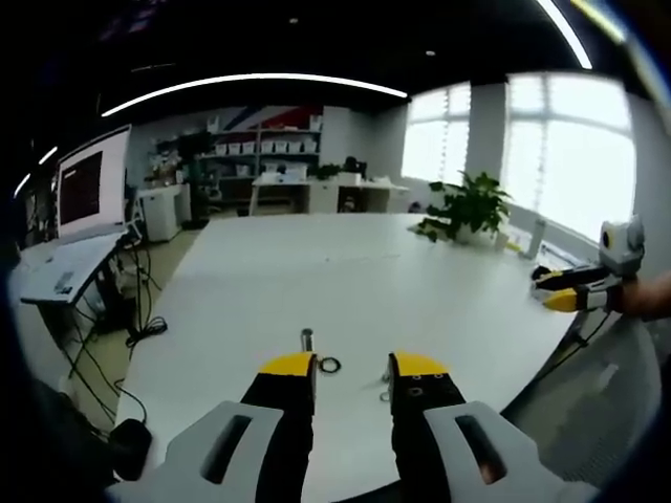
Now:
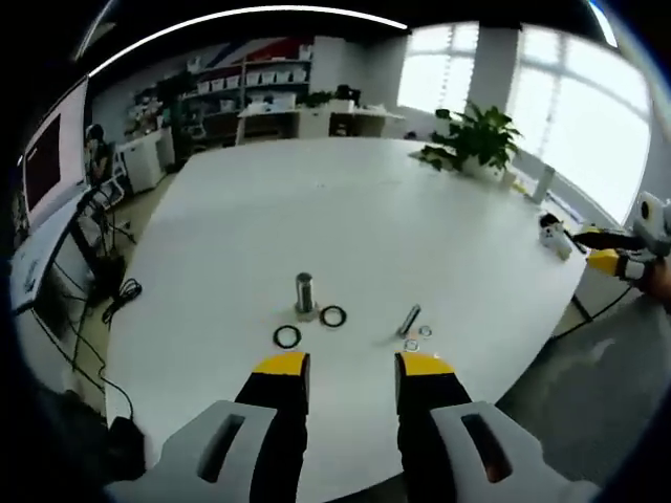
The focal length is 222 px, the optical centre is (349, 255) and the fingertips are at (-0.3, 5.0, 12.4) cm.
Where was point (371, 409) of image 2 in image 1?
[365, 441]
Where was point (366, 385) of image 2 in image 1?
[359, 423]
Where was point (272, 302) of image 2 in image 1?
[280, 351]
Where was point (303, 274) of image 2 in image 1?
[306, 329]
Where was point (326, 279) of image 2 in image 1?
[326, 334]
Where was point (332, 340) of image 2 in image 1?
[329, 383]
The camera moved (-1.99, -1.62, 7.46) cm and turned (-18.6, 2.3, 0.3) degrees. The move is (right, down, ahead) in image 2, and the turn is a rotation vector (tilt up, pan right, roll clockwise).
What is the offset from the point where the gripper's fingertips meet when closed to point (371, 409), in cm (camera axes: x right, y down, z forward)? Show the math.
In image 1: (365, 441)
Lens distortion: too large to triangulate
Estimated depth ≈ 19.5 cm
Right of the camera ≈ 2.4 cm
Down from the camera ≈ 16.4 cm
From the fingertips = (right, down, depth) − fingertips = (2.4, 16.4, 19.5) − (-0.3, 5.0, 12.4) = (2.7, 11.4, 7.1) cm
Between the fingers? no
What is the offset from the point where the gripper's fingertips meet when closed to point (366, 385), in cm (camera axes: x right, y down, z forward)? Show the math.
In image 1: (359, 423)
Lens distortion: too large to triangulate
Estimated depth ≈ 21.7 cm
Right of the camera ≈ 1.9 cm
Down from the camera ≈ 14.5 cm
From the fingertips = (right, down, depth) − fingertips = (1.9, 14.5, 21.7) − (-0.3, 5.0, 12.4) = (2.2, 9.5, 9.3) cm
Between the fingers? no
